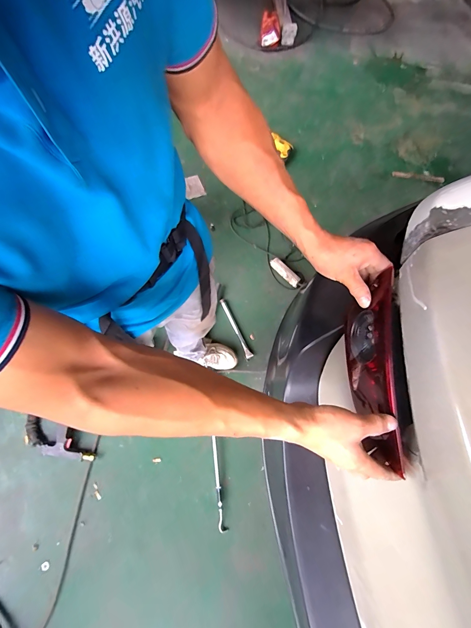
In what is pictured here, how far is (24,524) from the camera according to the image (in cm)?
106.1

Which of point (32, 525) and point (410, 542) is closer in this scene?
point (410, 542)

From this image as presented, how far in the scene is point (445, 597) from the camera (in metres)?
0.342

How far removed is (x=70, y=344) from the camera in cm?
22.1

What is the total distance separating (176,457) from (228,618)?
607 mm

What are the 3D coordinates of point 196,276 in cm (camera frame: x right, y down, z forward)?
(-7.4, -7.2, 53.9)

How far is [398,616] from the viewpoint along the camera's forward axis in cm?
39.5

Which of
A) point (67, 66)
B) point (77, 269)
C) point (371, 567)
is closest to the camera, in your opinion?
point (67, 66)

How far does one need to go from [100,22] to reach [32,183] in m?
0.106

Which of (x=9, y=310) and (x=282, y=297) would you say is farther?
(x=282, y=297)

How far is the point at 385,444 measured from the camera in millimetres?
385

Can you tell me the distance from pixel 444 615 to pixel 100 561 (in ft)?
3.800

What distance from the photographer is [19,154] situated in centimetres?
16.2

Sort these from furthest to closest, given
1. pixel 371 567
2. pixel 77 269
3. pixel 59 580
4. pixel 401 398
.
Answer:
1. pixel 59 580
2. pixel 371 567
3. pixel 401 398
4. pixel 77 269

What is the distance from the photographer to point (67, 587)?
1007 millimetres

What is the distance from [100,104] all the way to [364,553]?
669 mm

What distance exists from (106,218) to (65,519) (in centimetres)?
130.5

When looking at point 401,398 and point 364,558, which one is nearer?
point 401,398

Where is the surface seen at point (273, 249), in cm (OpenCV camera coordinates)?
(21.5, -36.3, 159.2)

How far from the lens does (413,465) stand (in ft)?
1.193

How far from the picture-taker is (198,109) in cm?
33.3

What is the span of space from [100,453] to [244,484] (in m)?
0.598

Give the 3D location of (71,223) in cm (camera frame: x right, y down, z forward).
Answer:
(-13.0, -7.2, 22.3)
